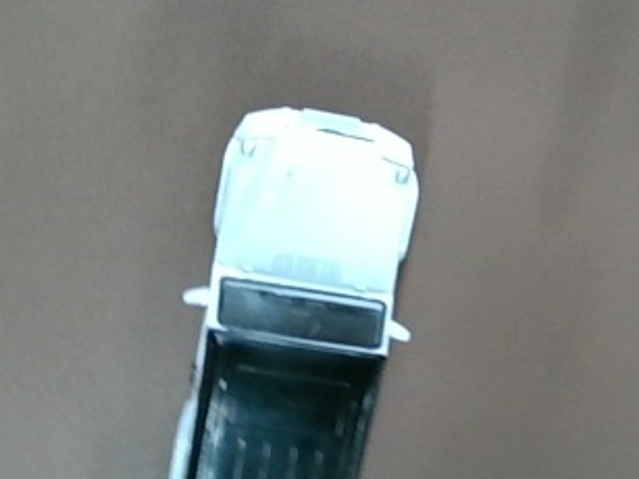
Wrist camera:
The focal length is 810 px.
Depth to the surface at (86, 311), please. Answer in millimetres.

approx. 237 mm

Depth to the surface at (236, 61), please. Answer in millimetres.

approx. 222 mm

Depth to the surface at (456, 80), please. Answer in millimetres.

approx. 225 mm

